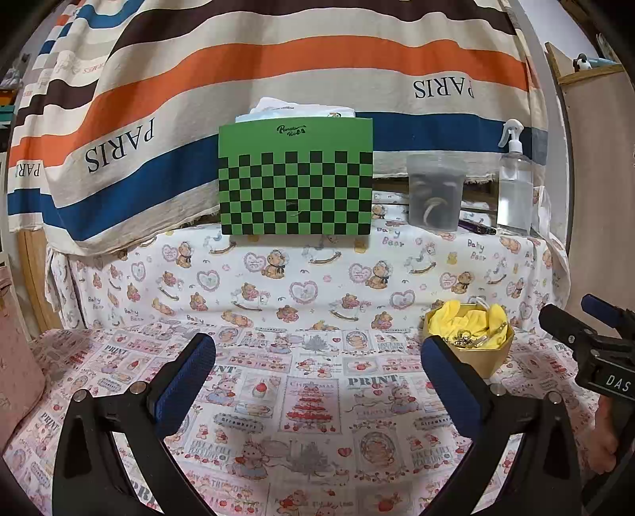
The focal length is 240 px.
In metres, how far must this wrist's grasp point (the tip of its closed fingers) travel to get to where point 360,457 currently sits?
0.119

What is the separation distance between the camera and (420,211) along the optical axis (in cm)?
31.0

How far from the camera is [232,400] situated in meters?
0.196

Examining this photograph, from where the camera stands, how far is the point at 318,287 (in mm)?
306

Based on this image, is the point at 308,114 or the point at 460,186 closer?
the point at 308,114

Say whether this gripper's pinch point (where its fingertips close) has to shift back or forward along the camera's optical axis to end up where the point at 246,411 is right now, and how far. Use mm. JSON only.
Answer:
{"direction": "forward", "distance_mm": 54}

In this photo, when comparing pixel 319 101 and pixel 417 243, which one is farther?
pixel 319 101

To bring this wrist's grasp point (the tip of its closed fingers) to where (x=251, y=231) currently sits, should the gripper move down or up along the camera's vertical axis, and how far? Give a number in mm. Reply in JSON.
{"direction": "up", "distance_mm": 73}

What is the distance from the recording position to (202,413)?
0.174 m

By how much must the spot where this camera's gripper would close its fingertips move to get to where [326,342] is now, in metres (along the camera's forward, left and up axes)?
(0.169, -0.013, -0.064)

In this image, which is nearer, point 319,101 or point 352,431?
point 352,431

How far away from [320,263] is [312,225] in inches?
2.15

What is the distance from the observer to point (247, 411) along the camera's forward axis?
186 mm

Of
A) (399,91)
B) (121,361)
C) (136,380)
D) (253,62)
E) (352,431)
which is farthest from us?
(399,91)

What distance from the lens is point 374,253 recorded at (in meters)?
0.293

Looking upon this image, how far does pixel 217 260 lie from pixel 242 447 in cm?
22.6

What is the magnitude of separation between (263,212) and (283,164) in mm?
58

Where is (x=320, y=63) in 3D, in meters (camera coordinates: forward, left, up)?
(0.279, -0.007, 0.308)

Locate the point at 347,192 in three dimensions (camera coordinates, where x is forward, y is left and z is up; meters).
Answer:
(0.250, -0.034, 0.077)

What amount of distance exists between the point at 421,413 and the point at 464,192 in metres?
0.396

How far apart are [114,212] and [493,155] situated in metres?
0.614

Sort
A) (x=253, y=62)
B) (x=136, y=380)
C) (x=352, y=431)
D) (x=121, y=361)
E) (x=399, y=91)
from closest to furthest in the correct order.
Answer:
(x=352, y=431) → (x=136, y=380) → (x=121, y=361) → (x=253, y=62) → (x=399, y=91)

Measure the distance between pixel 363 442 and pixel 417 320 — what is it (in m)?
0.206

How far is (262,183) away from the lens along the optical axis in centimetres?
25.0

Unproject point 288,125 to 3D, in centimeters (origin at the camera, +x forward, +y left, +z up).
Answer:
(22.6, 2.9, 14.7)

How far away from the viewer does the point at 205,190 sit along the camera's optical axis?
309 mm

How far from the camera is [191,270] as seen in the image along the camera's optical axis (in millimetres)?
306
